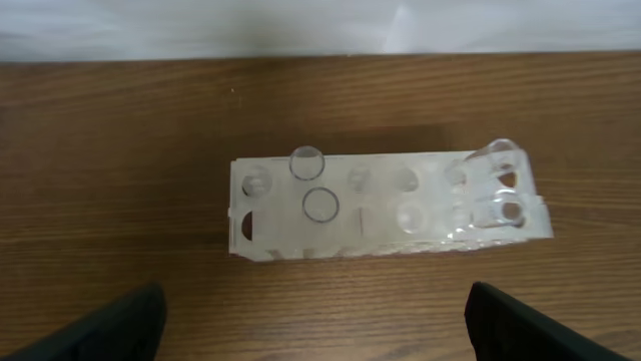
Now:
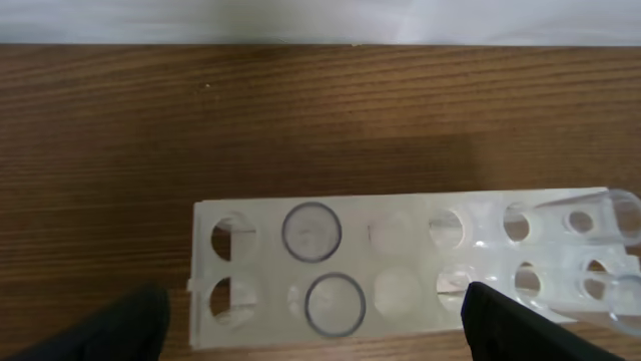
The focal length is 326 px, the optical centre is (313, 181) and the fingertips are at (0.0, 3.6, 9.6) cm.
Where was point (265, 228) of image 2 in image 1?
[279, 177]
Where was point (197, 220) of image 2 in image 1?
[233, 174]
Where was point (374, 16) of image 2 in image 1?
[364, 32]
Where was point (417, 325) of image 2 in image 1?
[383, 241]
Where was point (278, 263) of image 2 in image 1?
[288, 191]
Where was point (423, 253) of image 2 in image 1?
[387, 196]
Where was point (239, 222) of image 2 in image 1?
[260, 178]
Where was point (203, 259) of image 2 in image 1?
[237, 197]
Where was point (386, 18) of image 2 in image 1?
[374, 33]
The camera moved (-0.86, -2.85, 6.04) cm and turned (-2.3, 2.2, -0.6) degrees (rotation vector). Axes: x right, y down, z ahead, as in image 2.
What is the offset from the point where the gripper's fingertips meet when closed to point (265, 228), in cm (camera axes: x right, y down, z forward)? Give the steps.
In image 1: (279, 177)
Lens distortion: small
Without the rotation = (279, 177) rotated by (2.3, -2.2, 0.6) degrees = (266, 163)
Disparity in y = 163 - 228 = -65 px
Pixels from centre = 163 - 181 = -18 px
Depth = (focal length * move down - pixels from centre * move ahead) / disparity = (326 * (-2.85) - (-18) * 6.04) / (-65) = (-929.1 - (-108.72)) / (-65) = -820.38 / (-65) = 12.6 cm
Right of the camera = (x - centre x) * depth / focal length = (265 - 313) * 12.6 / 326 = -1.9 cm
Down from the camera = (y - centre y) * depth / focal length = (228 - 181) * 12.6 / 326 = 1.8 cm
Offset = (right, down, depth) - fingertips = (-1.9, 1.8, 12.6) - (0.0, 3.6, 9.6) = (-1.9, -1.8, 3.0) cm
If I closed now, would that point be between the fingertips? no
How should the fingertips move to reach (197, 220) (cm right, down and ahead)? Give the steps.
In image 1: (233, 174)
Lens distortion: small
Without the rotation = (233, 174) rotated by (2.3, -2.2, 0.6) degrees = (220, 160)
Disparity in y = 160 - 220 = -60 px
Pixels from centre = 160 - 181 = -21 px
Depth = (focal length * move down - pixels from centre * move ahead) / disparity = (326 * (-2.85) - (-21) * 6.04) / (-60) = (-929.1 - (-126.84)) / (-60) = -802.26 / (-60) = 13.4 cm
Right of the camera = (x - centre x) * depth / focal length = (197 - 313) * 13.4 / 326 = -4.8 cm
Down from the camera = (y - centre y) * depth / focal length = (220 - 181) * 13.4 / 326 = 1.6 cm
Offset = (right, down, depth) - fingertips = (-4.8, 1.6, 13.4) - (0.0, 3.6, 9.6) = (-4.8, -2.0, 3.8) cm
If I closed now, would that point be between the fingertips? no
